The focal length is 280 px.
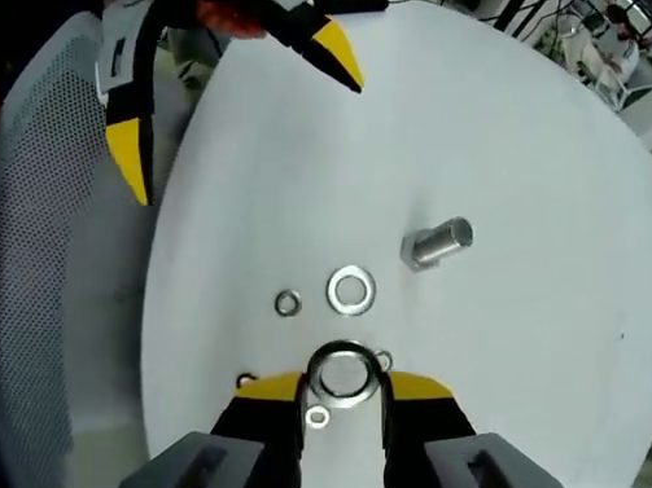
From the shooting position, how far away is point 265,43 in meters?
0.24

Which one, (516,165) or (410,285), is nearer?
(410,285)

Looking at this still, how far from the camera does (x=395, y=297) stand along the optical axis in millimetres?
198

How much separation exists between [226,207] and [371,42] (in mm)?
244

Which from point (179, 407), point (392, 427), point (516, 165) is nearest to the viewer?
point (392, 427)

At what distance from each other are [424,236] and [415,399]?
12.1 cm

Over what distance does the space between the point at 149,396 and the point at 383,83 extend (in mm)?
358

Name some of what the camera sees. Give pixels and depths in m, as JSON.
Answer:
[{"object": "flat large washer", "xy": [351, 290], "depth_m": 0.197}]

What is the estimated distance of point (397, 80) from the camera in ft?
0.78

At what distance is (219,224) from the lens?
20.1 cm

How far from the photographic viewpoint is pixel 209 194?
205 mm

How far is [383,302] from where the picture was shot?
0.20m

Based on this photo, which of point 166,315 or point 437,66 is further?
point 437,66

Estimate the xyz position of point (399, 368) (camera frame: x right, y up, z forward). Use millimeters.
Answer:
(56, -94, 188)

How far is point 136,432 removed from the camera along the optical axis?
0.538 ft

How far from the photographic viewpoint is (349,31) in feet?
0.83

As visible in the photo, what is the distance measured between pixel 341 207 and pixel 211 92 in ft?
0.57

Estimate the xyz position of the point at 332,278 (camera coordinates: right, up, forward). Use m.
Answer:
(0.005, -0.025, 0.197)
